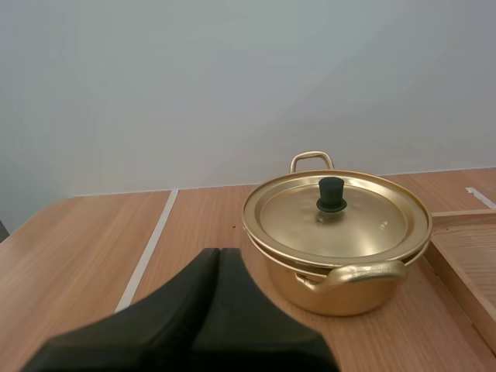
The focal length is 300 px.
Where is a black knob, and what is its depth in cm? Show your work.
Location: (331, 201)
Opposite edges: (332, 177), (332, 211)
Apparent size = 211 − 177 = 34 px
Actual size ≈ 3.2 cm
Distance from the camera = focal length × actual size / apparent size = 300 × 3.2 / 34 = 28.2 cm
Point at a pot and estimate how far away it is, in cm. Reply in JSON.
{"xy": [339, 234], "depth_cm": 25.3}
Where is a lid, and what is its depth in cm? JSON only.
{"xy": [328, 217], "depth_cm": 27.1}
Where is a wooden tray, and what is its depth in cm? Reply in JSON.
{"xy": [460, 255], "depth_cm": 30.9}
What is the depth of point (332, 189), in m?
0.271
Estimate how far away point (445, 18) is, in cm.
38.8
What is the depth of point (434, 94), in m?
0.434
